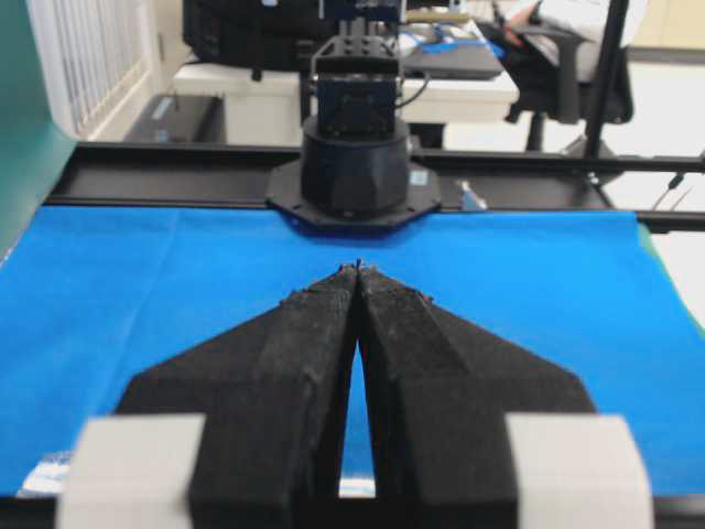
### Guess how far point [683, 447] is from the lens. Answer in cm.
Roughly 50.6 cm.

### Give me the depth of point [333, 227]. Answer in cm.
Roughly 76.8 cm.

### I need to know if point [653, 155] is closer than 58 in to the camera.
Yes.

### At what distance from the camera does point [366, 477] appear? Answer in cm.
Roughly 47.5 cm.

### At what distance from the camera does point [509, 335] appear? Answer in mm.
Roughly 620 mm.

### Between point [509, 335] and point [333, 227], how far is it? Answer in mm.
Roughly 239 mm.

